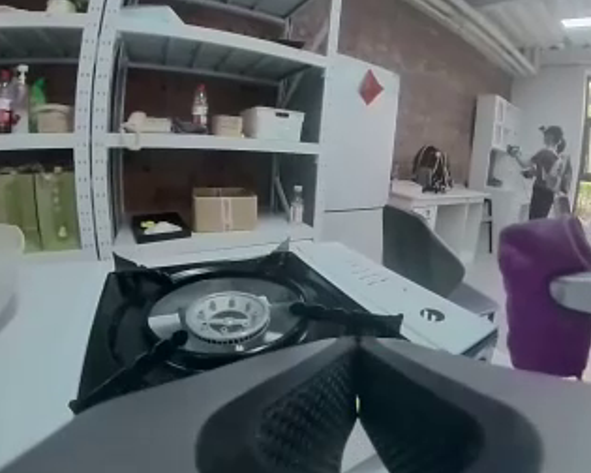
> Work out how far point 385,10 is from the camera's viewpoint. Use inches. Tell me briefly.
77.1 in or so.
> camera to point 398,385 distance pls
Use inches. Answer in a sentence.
I'd estimate 3.3 in.
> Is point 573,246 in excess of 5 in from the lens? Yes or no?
Yes
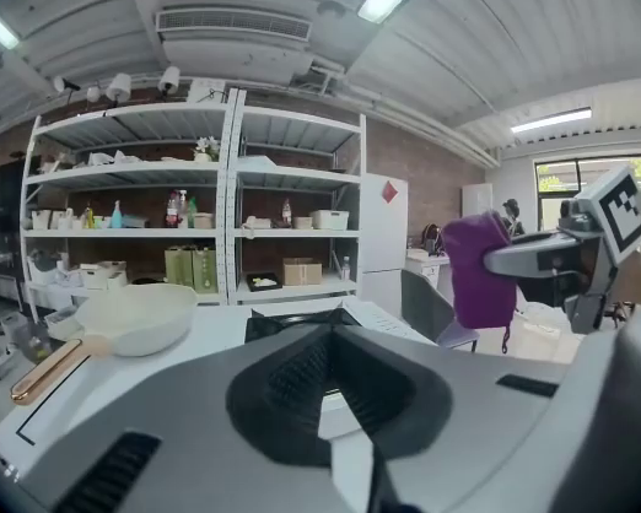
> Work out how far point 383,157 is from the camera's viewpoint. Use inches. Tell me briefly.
85.1 in or so.
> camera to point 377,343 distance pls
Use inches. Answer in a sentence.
I'd estimate 3.3 in.
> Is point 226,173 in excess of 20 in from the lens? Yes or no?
Yes
